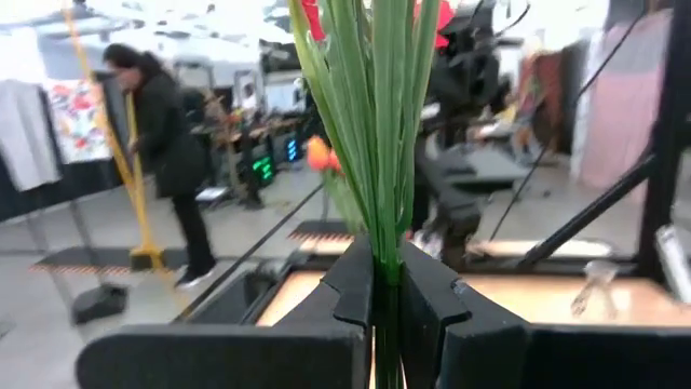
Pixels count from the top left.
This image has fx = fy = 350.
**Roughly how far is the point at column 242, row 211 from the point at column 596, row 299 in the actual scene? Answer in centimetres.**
414.7 cm

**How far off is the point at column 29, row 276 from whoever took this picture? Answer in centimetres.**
295.7 cm

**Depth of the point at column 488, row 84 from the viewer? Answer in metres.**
0.479 m

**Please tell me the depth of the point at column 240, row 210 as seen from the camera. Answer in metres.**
4.368 m

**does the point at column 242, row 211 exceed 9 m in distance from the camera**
no

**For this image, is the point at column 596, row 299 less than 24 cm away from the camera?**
no

